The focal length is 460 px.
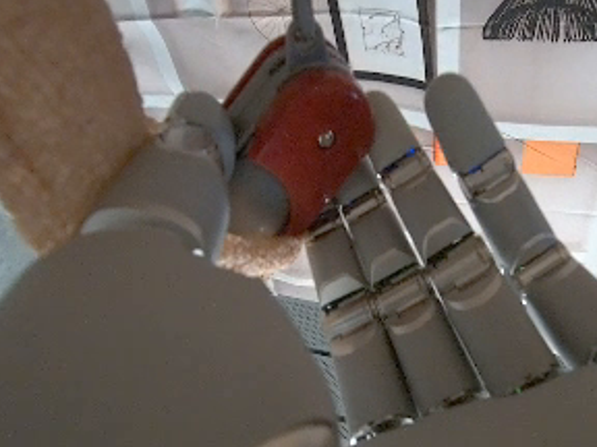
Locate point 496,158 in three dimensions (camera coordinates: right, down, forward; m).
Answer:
(0.053, -0.016, 0.119)

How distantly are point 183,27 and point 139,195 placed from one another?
498 mm

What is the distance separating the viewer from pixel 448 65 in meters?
0.455

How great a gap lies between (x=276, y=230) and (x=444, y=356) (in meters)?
0.056

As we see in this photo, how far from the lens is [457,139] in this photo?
125 mm

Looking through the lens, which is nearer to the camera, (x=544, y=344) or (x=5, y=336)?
(x=5, y=336)

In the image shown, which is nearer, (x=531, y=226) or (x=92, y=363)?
(x=92, y=363)

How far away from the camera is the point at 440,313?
108mm

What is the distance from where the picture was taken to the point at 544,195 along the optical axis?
49.6 centimetres

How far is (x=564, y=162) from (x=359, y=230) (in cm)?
43.4

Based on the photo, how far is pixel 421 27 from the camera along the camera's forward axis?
44.7cm

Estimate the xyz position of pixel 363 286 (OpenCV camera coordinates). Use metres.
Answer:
(0.018, 0.016, 0.120)

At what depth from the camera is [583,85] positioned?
1.350 feet

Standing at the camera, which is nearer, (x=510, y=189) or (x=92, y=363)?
(x=92, y=363)

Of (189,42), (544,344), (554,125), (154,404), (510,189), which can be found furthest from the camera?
(189,42)

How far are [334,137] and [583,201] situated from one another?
1.550 feet

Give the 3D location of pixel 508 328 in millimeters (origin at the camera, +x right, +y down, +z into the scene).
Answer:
(47, 21, 95)

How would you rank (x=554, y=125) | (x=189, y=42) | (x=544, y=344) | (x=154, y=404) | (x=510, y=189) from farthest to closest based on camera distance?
(x=189, y=42), (x=554, y=125), (x=510, y=189), (x=544, y=344), (x=154, y=404)

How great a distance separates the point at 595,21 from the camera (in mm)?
379

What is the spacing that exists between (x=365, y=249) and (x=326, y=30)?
0.421 m

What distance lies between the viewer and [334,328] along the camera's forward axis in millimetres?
120

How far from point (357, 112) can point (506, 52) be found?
0.375 metres

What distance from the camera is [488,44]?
1.409ft
